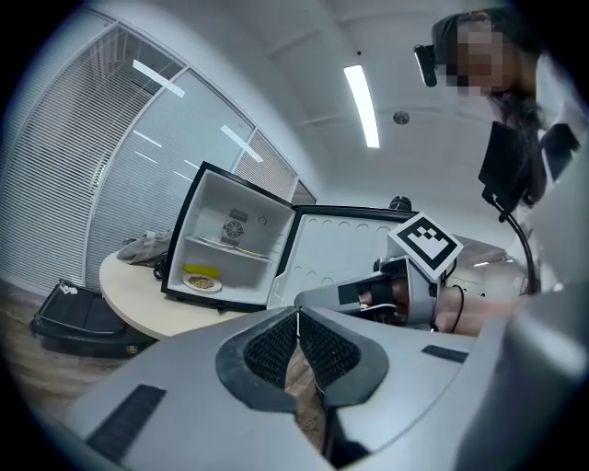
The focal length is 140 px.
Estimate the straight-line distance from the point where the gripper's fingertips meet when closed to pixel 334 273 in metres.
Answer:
0.307

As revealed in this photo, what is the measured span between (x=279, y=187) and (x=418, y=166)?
271.3 centimetres

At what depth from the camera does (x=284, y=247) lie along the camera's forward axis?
0.530 metres

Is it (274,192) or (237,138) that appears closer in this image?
(237,138)

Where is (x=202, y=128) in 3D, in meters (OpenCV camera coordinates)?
(-0.935, -1.080, 1.017)

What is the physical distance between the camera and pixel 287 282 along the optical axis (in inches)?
19.10

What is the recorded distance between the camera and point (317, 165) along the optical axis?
2.788 metres

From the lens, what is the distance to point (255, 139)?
1560 mm

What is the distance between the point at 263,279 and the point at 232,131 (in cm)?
166.5

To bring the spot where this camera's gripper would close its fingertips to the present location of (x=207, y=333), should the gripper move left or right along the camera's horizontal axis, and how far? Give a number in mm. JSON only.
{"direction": "left", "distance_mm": 57}

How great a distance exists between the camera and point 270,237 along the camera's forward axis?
2.217 ft

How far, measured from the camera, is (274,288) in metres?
0.449

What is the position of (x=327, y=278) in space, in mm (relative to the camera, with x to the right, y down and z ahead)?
(94, 126, 403)

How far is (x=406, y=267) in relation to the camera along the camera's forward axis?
10.1 cm

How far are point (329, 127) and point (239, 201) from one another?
2524 mm

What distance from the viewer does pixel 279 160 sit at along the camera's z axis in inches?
78.09

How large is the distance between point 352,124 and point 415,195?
1.688 meters

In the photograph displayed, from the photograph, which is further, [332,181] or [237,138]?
[332,181]

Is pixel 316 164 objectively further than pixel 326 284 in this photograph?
Yes

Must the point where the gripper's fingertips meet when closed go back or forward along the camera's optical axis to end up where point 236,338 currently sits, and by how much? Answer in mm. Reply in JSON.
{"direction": "back", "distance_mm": 51}

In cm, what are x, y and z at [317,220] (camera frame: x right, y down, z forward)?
(7.7, -5.7, 48.0)

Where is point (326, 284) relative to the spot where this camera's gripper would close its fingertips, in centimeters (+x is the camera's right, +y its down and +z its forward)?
(8.3, 9.2, 28.8)

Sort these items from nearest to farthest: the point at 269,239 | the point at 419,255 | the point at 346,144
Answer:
the point at 419,255
the point at 269,239
the point at 346,144

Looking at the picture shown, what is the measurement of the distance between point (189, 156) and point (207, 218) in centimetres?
102.2

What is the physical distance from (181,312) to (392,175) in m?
3.361

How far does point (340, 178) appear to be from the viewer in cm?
304.4

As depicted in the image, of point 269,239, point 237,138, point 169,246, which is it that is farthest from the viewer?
point 237,138
